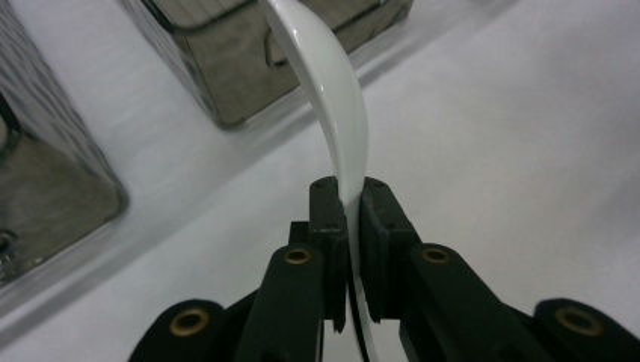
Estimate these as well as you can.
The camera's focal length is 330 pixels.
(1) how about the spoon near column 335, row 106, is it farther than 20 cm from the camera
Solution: no
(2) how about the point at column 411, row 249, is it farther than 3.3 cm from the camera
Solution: yes
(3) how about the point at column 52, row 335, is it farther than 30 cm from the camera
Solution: no
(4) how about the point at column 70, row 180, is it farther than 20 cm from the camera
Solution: no
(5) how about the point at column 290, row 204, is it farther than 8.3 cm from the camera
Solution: yes
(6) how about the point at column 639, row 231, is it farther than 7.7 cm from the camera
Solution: yes
